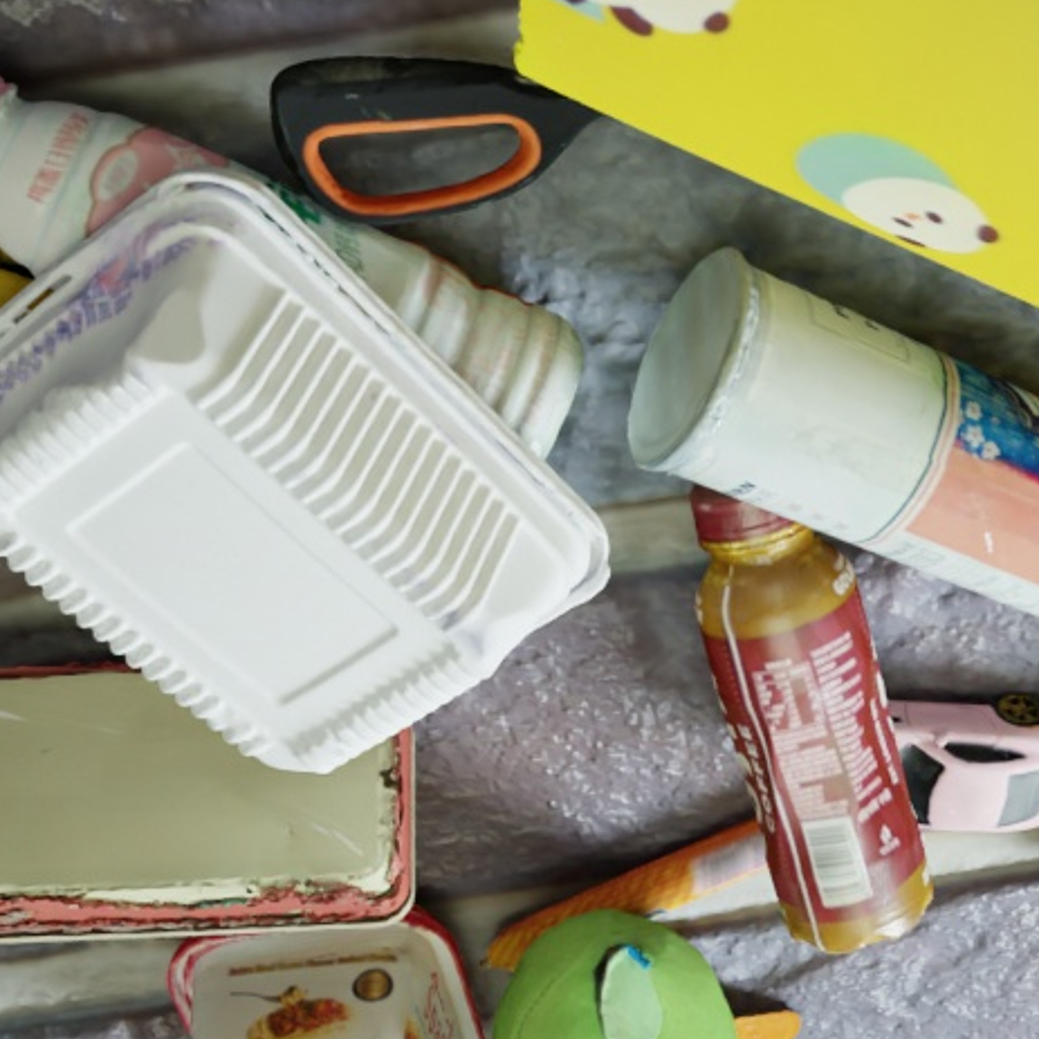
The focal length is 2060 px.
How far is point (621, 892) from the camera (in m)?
0.815
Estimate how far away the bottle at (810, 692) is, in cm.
72.3
